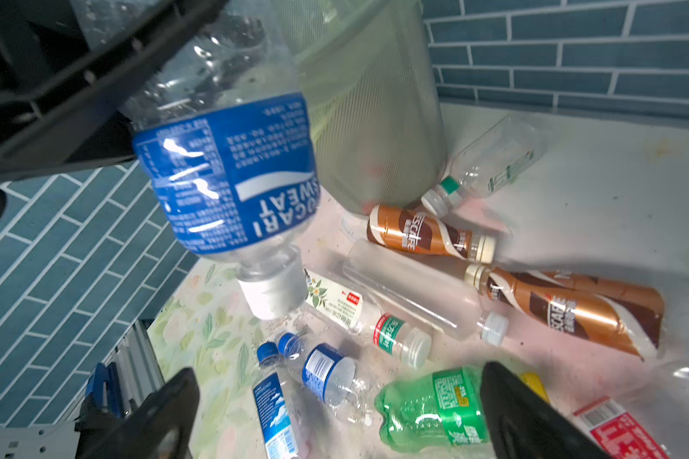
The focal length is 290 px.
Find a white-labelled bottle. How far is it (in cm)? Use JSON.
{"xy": [487, 166], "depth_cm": 38.8}
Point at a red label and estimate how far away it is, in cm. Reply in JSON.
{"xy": [623, 438], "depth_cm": 21.6}
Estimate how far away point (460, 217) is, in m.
0.42
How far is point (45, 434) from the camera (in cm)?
35.4
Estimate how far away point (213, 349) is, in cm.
53.4
